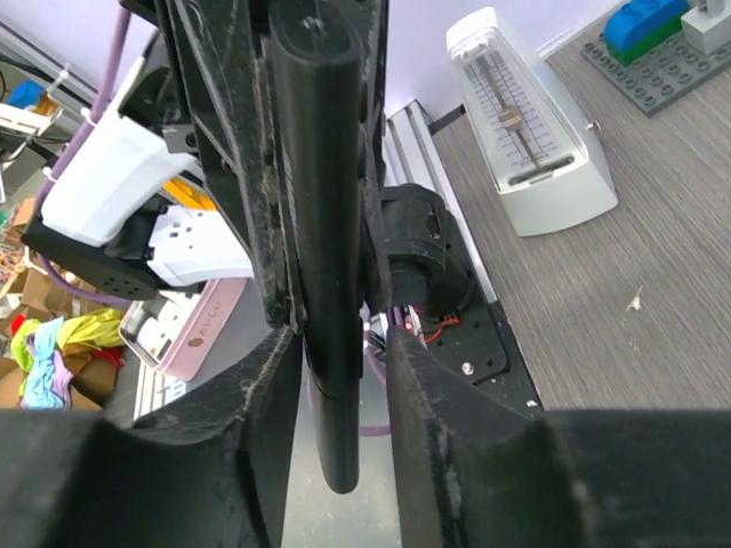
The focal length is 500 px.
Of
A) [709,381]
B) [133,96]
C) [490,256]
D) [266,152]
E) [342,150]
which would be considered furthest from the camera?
[490,256]

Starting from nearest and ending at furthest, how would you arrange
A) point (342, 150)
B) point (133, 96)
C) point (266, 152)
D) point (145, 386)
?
1. point (342, 150)
2. point (266, 152)
3. point (133, 96)
4. point (145, 386)

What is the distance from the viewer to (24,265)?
321.9 centimetres

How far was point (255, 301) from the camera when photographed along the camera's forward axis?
703 mm

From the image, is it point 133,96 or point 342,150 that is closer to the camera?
point 342,150

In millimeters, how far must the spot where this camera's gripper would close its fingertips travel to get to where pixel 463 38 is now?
289

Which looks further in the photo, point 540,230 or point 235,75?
point 540,230

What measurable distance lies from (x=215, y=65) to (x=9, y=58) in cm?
58.2

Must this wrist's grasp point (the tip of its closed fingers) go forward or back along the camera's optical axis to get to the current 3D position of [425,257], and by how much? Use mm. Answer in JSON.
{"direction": "forward", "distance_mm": 238}

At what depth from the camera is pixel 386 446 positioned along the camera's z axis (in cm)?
47.2

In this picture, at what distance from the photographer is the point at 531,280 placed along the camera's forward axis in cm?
46.2

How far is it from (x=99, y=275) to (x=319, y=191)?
1.316ft

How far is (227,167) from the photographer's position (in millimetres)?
160

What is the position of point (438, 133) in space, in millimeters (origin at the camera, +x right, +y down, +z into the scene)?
(92, -180, 633)

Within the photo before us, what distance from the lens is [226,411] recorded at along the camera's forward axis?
77 millimetres

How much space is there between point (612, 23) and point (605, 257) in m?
0.231

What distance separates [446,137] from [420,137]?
3.9 centimetres

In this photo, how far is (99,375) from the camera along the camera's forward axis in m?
2.450

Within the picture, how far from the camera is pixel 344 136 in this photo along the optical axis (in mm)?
85

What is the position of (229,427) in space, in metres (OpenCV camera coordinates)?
(-0.019, 0.022, 0.069)

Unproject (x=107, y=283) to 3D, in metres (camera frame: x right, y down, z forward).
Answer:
(-0.232, 0.009, 0.436)

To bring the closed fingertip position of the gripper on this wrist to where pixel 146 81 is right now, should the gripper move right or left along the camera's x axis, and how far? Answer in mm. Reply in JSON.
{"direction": "left", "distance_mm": 105}

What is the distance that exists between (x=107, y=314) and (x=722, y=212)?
2.673m

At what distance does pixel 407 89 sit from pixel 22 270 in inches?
136.07

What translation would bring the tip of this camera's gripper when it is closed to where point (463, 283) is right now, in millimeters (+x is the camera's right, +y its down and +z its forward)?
(99, -8, 321)

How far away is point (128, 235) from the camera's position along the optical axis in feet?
1.417

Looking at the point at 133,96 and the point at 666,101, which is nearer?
the point at 133,96
